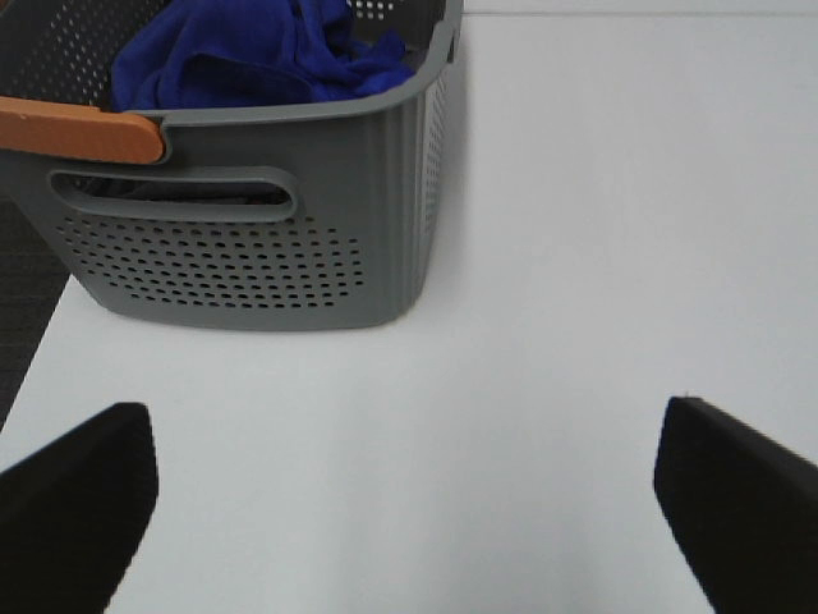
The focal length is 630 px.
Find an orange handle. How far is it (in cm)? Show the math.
Pixel: (77, 133)
Edge pixels: (78, 159), (84, 104)
Size in pixels = sqrt((84 - 78)**2 + (159 - 104)**2) = 55 px
True size ~ 2.5 cm
Distance = focal length * true size / size in pixels = 630 * 2.5 / 55 = 28.6 cm
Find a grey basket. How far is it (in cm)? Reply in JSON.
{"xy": [256, 243], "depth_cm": 34.4}
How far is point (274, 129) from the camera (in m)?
0.273
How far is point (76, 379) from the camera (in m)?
0.406
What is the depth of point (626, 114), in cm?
56.0
